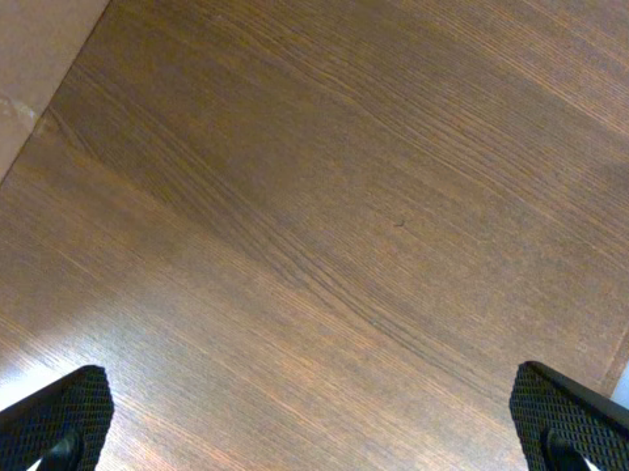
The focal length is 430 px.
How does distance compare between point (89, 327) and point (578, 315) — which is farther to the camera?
point (89, 327)

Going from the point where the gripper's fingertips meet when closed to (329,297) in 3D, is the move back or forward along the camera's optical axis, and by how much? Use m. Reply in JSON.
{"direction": "forward", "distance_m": 0.304}

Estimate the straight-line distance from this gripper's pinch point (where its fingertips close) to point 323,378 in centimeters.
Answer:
31.9

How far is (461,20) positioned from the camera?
39.7 cm

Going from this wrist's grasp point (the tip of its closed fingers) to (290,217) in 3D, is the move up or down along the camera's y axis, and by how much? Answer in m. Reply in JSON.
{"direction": "up", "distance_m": 0.051}

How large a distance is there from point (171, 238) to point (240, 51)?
0.635ft

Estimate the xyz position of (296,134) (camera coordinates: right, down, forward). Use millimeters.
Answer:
(-17, -96, 405)

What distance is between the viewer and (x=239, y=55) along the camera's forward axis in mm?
412

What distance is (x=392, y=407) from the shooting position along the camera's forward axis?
39.2 centimetres

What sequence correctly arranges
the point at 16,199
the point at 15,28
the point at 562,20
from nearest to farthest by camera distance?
the point at 15,28 < the point at 562,20 < the point at 16,199

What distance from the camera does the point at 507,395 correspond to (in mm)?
385

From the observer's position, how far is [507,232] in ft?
1.275

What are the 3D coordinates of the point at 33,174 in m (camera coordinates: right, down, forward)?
(-0.282, -0.061, 0.423)

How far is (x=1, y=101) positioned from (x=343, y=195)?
0.322 metres

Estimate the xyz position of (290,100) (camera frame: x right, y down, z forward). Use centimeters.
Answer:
(-2.3, -13.0, 40.7)

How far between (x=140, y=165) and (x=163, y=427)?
255mm

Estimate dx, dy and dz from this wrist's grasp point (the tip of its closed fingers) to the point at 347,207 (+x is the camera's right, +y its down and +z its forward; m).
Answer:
(0.032, -0.060, 0.305)

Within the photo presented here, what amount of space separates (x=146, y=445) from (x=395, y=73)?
0.429 m

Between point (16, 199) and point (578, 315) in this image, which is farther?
point (16, 199)

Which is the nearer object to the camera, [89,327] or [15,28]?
[15,28]

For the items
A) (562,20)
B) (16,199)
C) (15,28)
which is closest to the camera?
(15,28)

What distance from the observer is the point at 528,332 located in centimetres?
38.5

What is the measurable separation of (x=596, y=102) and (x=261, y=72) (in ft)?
1.026

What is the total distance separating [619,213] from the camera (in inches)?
15.03

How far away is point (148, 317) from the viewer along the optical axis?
0.411 m

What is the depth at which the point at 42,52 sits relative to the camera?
391 millimetres

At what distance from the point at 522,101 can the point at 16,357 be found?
0.549 meters
